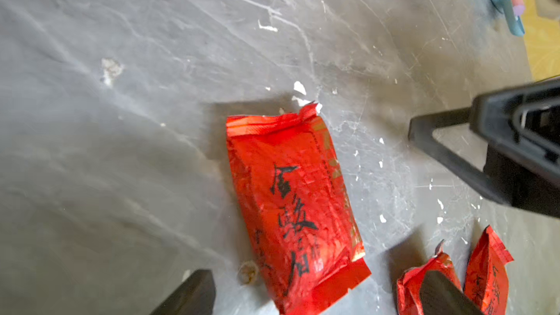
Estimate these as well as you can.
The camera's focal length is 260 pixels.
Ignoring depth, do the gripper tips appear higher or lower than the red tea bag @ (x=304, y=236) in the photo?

lower

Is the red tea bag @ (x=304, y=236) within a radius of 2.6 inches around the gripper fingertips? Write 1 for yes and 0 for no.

1

